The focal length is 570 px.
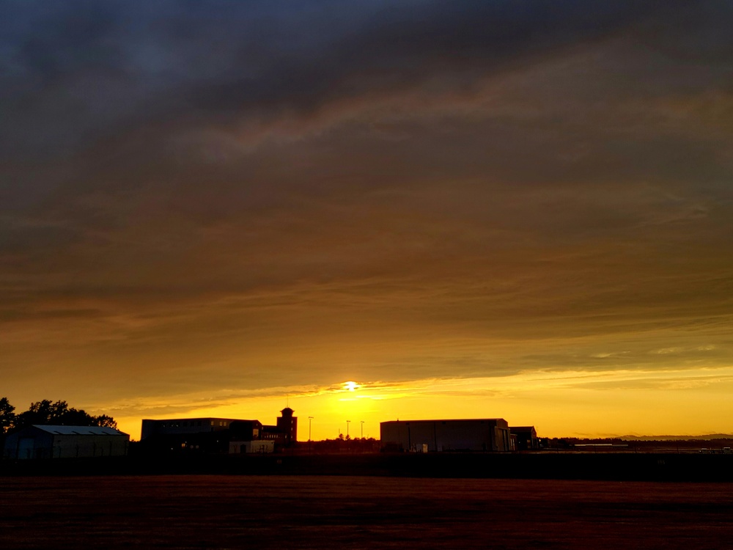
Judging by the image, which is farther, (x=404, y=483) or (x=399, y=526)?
(x=404, y=483)

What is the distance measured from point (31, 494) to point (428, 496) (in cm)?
2927

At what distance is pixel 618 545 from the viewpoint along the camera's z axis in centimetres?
2064

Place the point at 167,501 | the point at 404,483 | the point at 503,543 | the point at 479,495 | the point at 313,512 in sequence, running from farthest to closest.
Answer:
the point at 404,483 → the point at 479,495 → the point at 167,501 → the point at 313,512 → the point at 503,543

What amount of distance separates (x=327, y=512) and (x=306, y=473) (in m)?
51.9

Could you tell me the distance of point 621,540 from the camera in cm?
2166

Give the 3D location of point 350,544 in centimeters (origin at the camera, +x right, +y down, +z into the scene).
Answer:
(-55, 946, 1989)

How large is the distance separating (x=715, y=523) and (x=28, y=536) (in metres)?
30.3

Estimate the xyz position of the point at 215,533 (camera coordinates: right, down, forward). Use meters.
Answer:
(-5.89, 10.05, 22.05)

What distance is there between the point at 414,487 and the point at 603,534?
3150cm

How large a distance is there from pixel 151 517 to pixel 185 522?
2.84 metres

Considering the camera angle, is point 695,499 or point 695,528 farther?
point 695,499

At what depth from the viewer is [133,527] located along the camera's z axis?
23.4 metres

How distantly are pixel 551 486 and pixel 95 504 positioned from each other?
40.6 m

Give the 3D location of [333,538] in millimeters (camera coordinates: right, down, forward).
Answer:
(-1216, 9824, 21125)

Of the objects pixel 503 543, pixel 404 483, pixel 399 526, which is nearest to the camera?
pixel 503 543

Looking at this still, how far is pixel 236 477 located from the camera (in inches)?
2729

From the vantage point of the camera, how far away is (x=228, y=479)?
214 ft

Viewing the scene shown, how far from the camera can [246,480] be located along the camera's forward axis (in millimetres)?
62312

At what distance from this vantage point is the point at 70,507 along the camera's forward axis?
31234 millimetres

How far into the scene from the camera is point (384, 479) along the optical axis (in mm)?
68625

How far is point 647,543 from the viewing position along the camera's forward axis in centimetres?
2095

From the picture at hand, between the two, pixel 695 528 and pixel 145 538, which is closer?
pixel 145 538
